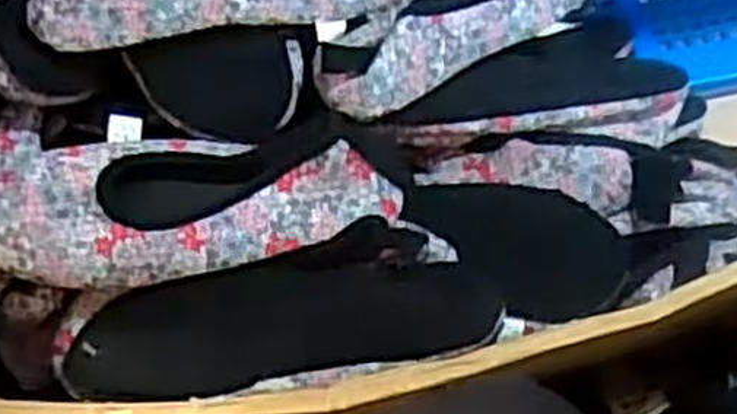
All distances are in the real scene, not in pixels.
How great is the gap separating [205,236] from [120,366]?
0.305ft

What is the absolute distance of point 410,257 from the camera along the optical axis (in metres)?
0.680

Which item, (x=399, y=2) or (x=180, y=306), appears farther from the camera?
(x=399, y=2)

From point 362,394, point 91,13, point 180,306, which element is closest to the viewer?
point 362,394

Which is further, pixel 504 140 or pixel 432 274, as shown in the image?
pixel 504 140

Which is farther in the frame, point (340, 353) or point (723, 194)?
point (723, 194)

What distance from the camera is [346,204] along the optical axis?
0.700m

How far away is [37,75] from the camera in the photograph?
0.740 meters

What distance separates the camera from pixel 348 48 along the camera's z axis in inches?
29.68

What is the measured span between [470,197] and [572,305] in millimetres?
101

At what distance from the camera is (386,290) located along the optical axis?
2.217 feet

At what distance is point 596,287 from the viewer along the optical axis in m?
0.712

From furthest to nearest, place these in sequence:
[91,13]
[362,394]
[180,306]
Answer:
[91,13] → [180,306] → [362,394]

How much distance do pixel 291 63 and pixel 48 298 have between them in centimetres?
22.1

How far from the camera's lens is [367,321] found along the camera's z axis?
0.671 meters

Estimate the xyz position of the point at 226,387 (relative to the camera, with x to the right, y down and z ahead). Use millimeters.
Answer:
(-83, 107, 651)

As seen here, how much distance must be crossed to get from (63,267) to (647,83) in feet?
1.381

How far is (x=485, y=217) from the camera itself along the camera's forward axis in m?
0.737

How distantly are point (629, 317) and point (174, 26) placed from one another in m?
0.354

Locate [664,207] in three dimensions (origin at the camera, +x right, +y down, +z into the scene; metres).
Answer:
(0.208, 0.000, 0.751)

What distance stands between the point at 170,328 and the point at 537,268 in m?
0.243

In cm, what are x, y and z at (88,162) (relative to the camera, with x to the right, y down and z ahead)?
(-17.5, -2.7, 70.7)

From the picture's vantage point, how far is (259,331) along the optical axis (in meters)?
0.663
